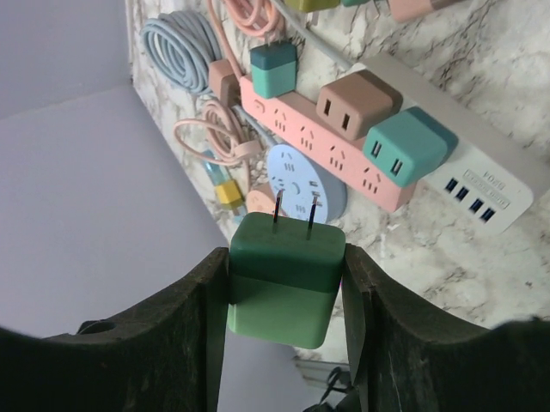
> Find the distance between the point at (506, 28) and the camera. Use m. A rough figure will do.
It's about 0.21 metres away.
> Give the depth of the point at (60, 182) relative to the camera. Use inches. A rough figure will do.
About 31 inches.
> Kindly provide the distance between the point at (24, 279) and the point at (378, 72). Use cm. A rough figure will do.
Somewhere around 74 centimetres.
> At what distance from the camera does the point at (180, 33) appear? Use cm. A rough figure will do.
46 centimetres, roughly.
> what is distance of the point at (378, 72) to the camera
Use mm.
It's 265 millimetres away.
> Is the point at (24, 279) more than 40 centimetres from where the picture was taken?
Yes
